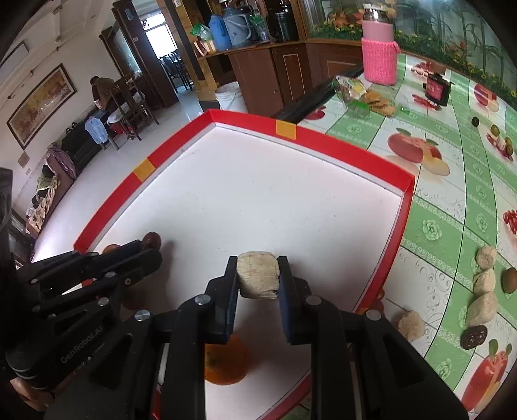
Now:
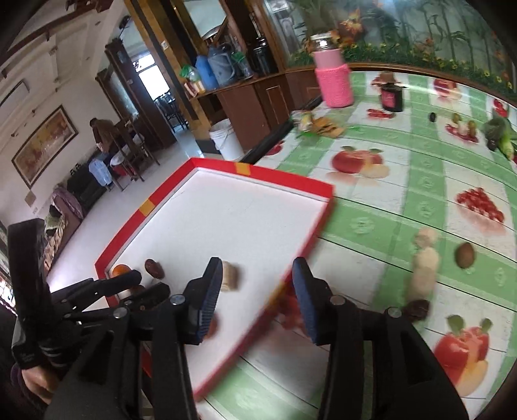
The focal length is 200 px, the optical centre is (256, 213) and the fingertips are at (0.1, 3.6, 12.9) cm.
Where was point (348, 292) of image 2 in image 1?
[420, 313]
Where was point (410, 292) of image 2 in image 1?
[471, 316]
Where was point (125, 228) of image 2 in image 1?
[117, 193]
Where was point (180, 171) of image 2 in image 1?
[191, 126]
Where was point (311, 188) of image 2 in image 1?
[381, 172]
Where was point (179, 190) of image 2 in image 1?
[189, 149]
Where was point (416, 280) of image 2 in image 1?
[484, 306]
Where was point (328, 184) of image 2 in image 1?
[408, 174]
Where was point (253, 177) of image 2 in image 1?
[298, 143]
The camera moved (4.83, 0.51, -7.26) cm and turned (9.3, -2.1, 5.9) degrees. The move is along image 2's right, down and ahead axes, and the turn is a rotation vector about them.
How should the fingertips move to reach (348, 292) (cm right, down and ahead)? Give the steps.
Match in image 1: (420, 313)
Lens distortion: too large to triangulate
Depth ~ 14.8 cm
Right of the camera ~ 7.9 cm
Down from the camera ~ 6.8 cm
Offset = (right, down, depth) - fingertips = (7.9, 6.8, 14.8) - (0.1, 3.6, 12.9) = (7.8, 3.2, 1.9) cm
Between the fingers? no
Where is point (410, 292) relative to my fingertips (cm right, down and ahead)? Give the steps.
Match in image 1: (471, 316)
Lens distortion: too large to triangulate
Depth ~ 11.4 cm
Right of the camera ~ 12.3 cm
Down from the camera ~ 6.4 cm
Offset = (right, down, depth) - fingertips = (12.3, 6.4, 11.4) - (0.1, 3.6, 12.9) = (12.2, 2.8, -1.5) cm
Between the fingers? no
